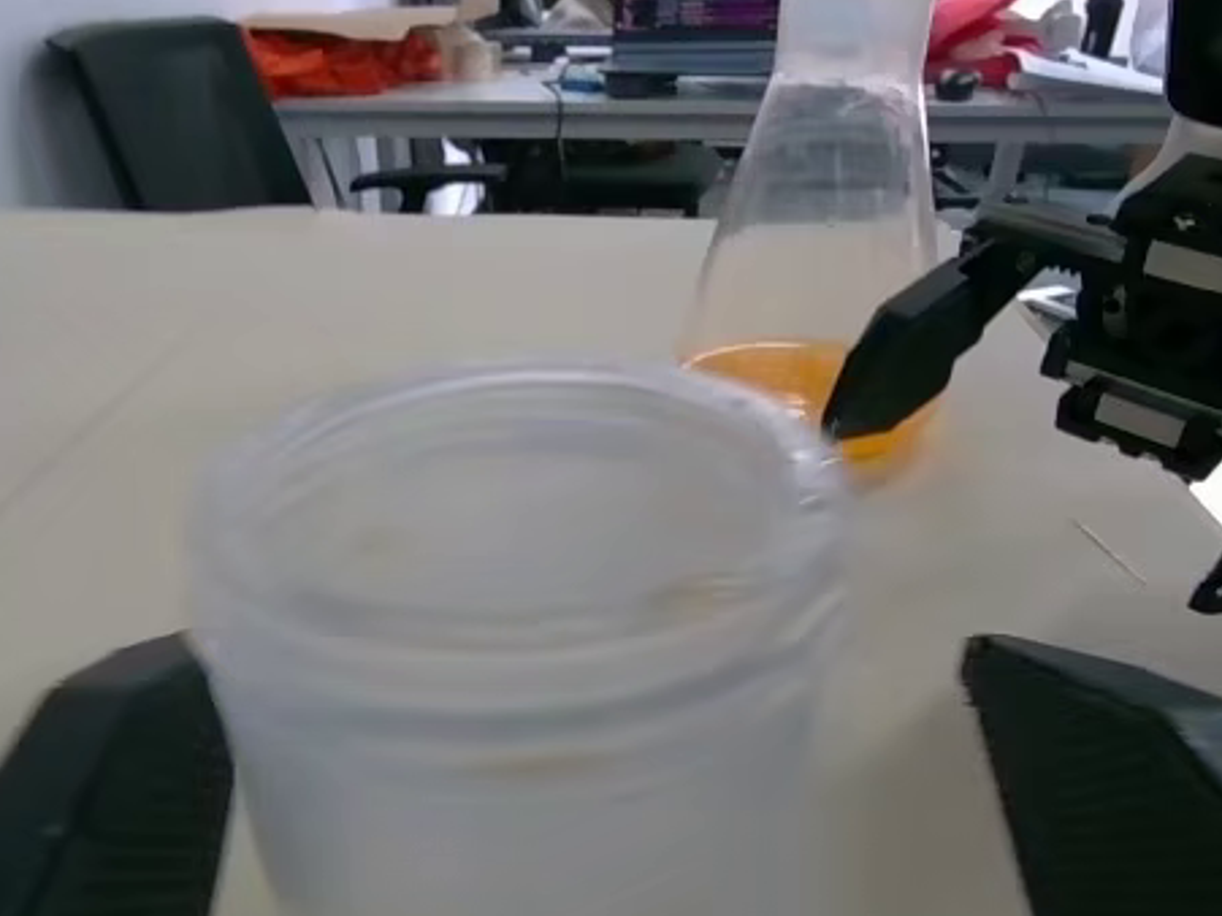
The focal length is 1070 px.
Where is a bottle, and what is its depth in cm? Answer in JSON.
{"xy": [825, 234], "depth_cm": 32.7}
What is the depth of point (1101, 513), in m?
0.346
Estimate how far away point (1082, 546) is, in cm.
33.0
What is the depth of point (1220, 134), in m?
0.223
